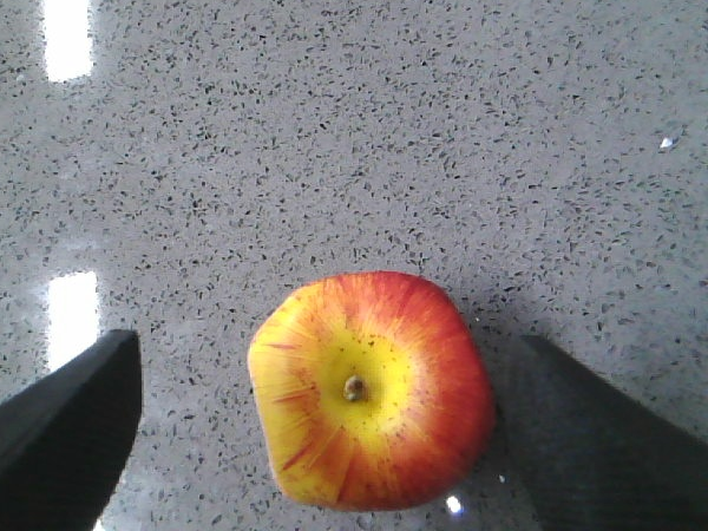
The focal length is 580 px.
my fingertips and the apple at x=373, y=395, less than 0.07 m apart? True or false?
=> True
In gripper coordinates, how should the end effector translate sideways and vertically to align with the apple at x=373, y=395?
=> 0.012 m right, 0.023 m down
